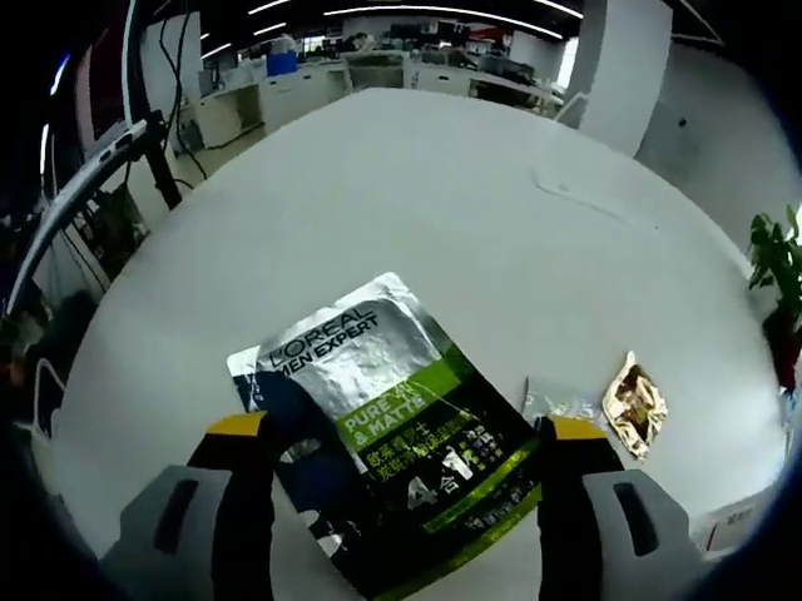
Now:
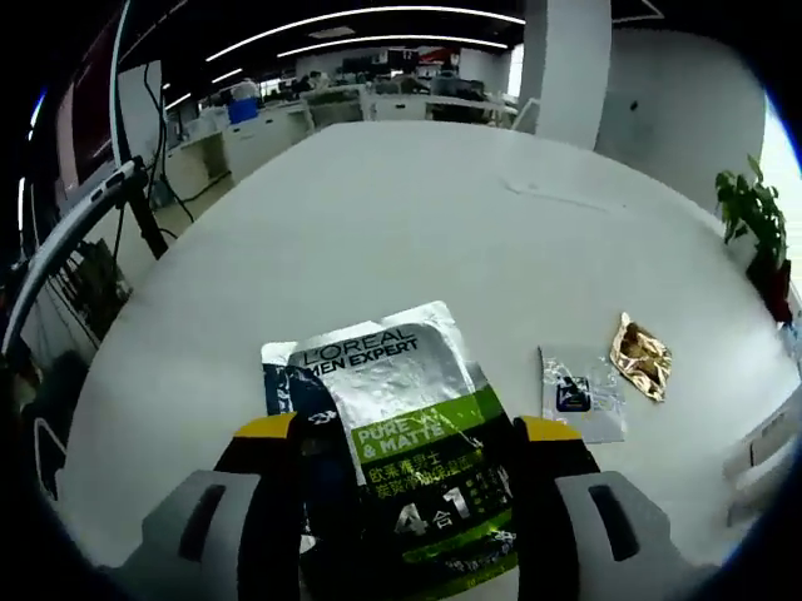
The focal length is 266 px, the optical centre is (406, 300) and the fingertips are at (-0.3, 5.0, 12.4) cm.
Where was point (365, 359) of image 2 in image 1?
[330, 348]
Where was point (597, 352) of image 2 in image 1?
[587, 396]
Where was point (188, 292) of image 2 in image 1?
[188, 255]
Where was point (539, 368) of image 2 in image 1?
[521, 401]
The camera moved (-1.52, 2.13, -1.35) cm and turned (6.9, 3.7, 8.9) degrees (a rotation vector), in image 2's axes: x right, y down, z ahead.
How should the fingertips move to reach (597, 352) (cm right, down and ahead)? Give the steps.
In image 1: (587, 396)
Lens distortion: large, but it has little effect on this depth
With the camera's turn undone = (587, 396) rotated by (-6.9, -3.7, -8.9) degrees = (585, 400)
Disparity in y = 400 − 352 = 48 px
Pixels from centre = 400 − 300 = 100 px
Depth = (focal length × move down − pixels from centre × move ahead) / disparity = (266 × 2.13 − 100 × (-1.35)) / 48 = (566.58 − (-135)) / 48 = 701.58 / 48 = 14.6 cm
Right of the camera ≈ 13.1 cm
Down from the camera ≈ 3.6 cm
Offset = (right, down, depth) − fingertips = (13.1, 3.6, 14.6) − (-0.3, 5.0, 12.4) = (13.4, -1.4, 2.2) cm
Between the fingers? no
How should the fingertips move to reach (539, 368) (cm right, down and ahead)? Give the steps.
In image 1: (521, 401)
Lens distortion: large, but it has little effect on this depth
With the camera's turn undone = (521, 401) rotated by (-6.9, -3.7, -8.9) degrees = (523, 417)
Disparity in y = 417 − 368 = 49 px
Pixels from centre = 417 − 300 = 117 px
Depth = (focal length × move down − pixels from centre × move ahead) / disparity = (266 × 2.13 − 117 × (-1.35)) / 49 = (566.58 − (-157.95)) / 49 = 724.53 / 49 = 14.8 cm
Right of the camera ≈ 8.3 cm
Down from the camera ≈ 4.3 cm
Offset = (right, down, depth) − fingertips = (8.3, 4.3, 14.8) − (-0.3, 5.0, 12.4) = (8.6, -0.7, 2.4) cm
Between the fingers? no
